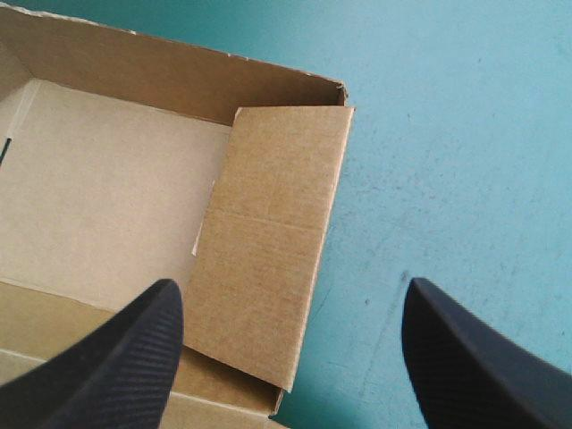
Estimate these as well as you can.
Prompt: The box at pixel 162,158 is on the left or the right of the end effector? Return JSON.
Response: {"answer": "left"}

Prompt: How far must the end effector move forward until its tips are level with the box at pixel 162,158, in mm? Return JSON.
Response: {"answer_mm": 261}

